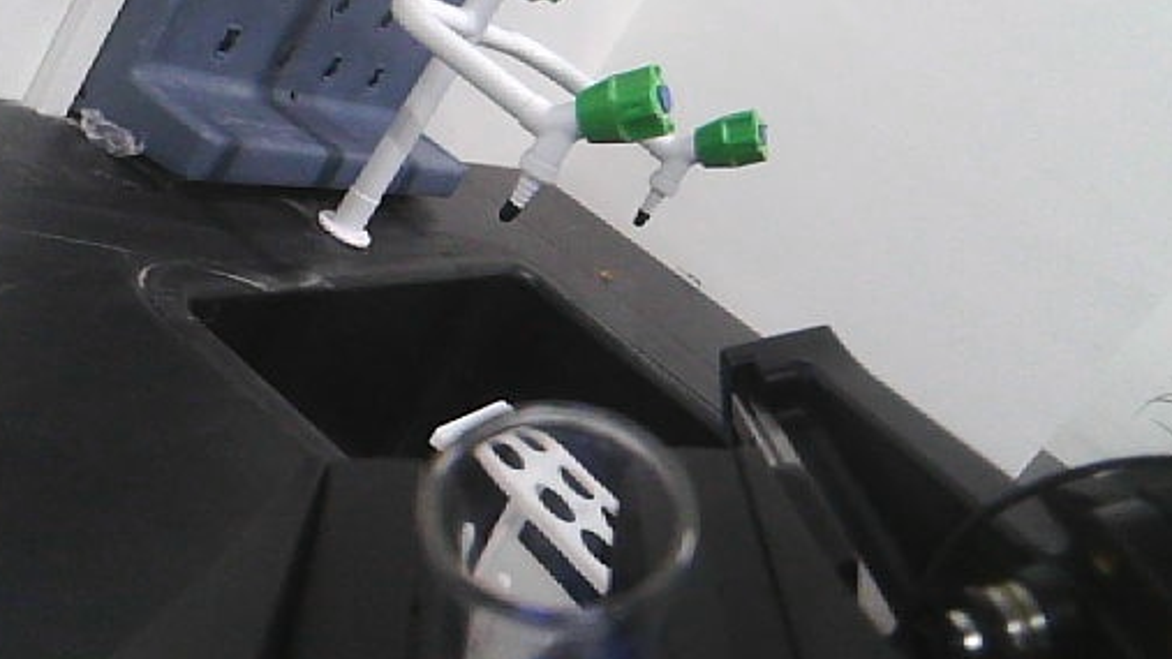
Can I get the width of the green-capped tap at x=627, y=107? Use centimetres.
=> 5
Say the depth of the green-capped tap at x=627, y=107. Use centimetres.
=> 65
